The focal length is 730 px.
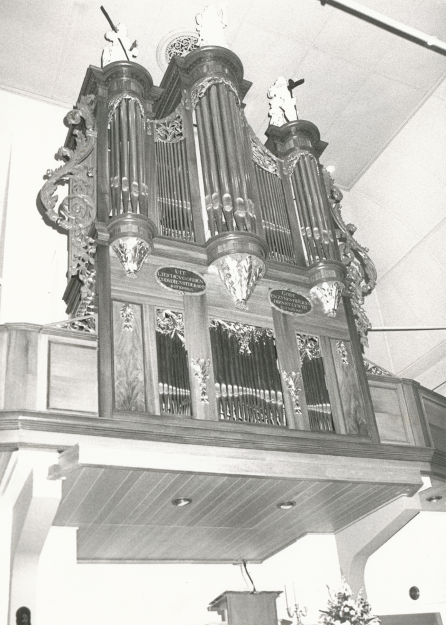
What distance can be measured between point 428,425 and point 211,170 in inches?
145

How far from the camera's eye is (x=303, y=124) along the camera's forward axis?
9375 millimetres

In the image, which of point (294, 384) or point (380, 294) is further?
point (380, 294)

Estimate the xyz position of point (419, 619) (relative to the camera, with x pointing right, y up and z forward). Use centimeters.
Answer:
(231, -361, 855)

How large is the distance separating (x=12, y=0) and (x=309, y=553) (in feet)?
25.1

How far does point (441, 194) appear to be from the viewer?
10.3m

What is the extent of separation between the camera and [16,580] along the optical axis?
6.12m

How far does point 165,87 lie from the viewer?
9.23 meters

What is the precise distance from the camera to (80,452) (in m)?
5.81

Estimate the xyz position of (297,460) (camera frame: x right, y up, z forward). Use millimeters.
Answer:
(691, -1368, 6730)

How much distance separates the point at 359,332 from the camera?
8.22 m

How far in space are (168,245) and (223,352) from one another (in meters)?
1.30

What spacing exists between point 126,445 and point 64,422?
1.81 ft

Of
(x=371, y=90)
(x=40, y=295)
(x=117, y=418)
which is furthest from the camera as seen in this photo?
(x=371, y=90)

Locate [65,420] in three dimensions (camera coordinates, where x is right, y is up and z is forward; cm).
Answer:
(-130, -89, 598)

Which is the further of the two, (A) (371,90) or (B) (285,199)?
(A) (371,90)

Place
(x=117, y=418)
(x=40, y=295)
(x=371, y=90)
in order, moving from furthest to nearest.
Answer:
(x=371, y=90) → (x=40, y=295) → (x=117, y=418)

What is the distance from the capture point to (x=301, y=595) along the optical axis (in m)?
8.30

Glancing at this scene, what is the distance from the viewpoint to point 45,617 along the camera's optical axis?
645 centimetres

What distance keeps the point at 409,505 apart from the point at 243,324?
2.60m

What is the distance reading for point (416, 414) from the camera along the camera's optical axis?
7.87 metres

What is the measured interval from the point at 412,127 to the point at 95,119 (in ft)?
16.2

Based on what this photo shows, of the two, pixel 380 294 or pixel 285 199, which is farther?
pixel 380 294
